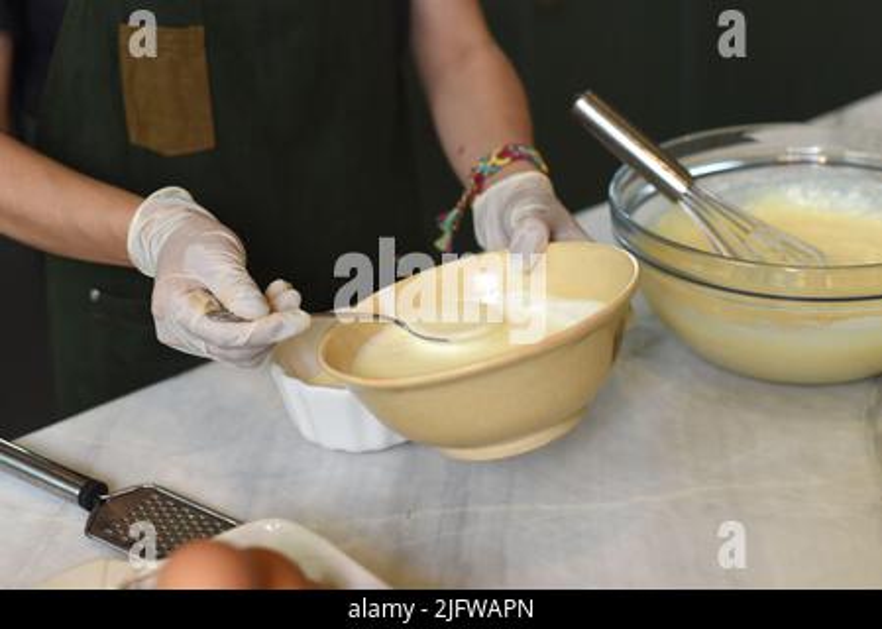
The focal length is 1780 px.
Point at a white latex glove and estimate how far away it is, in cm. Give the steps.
Position in the image: (207, 284)
Edge pixels: (138, 209), (268, 352)
Apparent size = sqrt((268 - 138)^2 + (352 - 209)^2) = 193 px
Real size: about 15.1 cm
Depth = focal length * real size / apparent size = 1780 * 15.1 / 193 = 139.3 cm
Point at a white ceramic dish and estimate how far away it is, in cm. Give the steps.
Position in the image: (244, 535)
Edge pixels: (40, 586), (378, 578)
Apparent size = sqrt((378 - 40)^2 + (586 - 578)^2) = 338 px
Real size: about 22.3 cm
Depth = focal length * real size / apparent size = 1780 * 22.3 / 338 = 117.4 cm
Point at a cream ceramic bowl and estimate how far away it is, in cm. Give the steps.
Position in the image: (507, 378)
Edge pixels: (378, 417), (625, 315)
Apparent size = sqrt((625 - 378)^2 + (417 - 315)^2) = 267 px
Real size: about 19.0 cm
Depth = focal length * real size / apparent size = 1780 * 19.0 / 267 = 126.7 cm
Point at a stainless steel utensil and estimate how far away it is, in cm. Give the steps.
Position in the image: (692, 193)
Edge pixels: (574, 105), (822, 264)
Apparent size = sqrt((822 - 574)^2 + (264 - 105)^2) = 295 px
Real size: about 24.0 cm
Depth = focal length * real size / apparent size = 1780 * 24.0 / 295 = 144.8 cm
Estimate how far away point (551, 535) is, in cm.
127.8
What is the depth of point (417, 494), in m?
1.329
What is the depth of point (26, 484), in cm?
134.3
